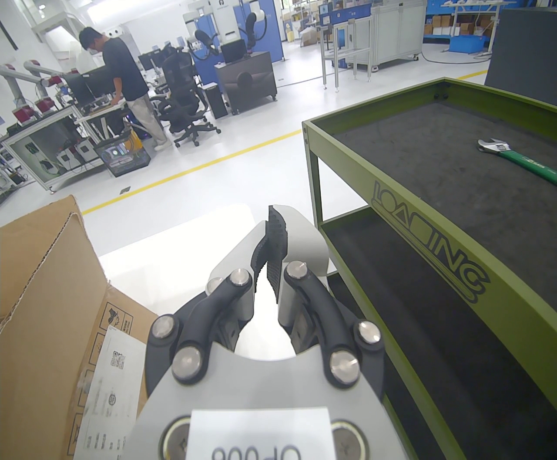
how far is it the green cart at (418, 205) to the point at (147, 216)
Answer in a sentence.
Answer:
Between the green cart at (418, 205) and the point at (147, 216), the distance is 1.84 m.
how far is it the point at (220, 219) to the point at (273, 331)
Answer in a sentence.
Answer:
Between the point at (220, 219) and the point at (273, 331), the distance is 0.30 m.
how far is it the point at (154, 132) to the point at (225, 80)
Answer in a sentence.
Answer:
Between the point at (154, 132) and the point at (225, 80), the distance is 1.14 m.
